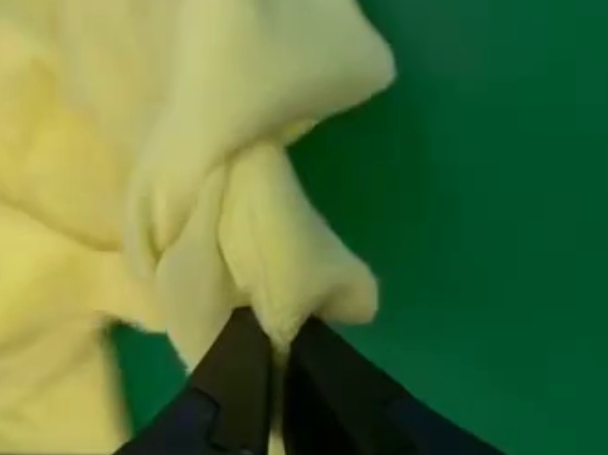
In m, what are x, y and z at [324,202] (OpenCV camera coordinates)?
(0.007, -0.010, 0.256)

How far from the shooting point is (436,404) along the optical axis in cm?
25.2

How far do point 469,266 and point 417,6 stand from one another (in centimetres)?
10.3

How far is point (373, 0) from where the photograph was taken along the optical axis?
24.4 centimetres

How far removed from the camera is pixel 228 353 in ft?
0.275

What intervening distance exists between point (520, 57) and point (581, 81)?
0.86 inches

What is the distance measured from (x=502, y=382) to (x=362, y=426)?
0.642 feet

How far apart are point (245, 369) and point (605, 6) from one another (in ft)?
0.678

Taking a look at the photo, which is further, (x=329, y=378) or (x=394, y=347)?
(x=394, y=347)

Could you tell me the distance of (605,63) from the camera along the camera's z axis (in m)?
0.227

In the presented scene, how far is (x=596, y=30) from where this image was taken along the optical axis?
0.745 ft

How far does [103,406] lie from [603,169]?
0.236 metres

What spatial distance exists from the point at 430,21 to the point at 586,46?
0.054 meters

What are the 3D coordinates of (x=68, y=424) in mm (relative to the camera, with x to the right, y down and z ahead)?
(-118, 100, 283)

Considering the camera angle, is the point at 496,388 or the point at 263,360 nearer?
the point at 263,360

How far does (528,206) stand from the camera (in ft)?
0.778

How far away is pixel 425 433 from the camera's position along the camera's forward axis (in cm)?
6.6

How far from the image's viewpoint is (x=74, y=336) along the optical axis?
0.899ft

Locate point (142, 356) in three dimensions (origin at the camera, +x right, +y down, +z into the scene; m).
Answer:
(-0.080, 0.064, 0.283)

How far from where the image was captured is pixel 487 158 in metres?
0.239
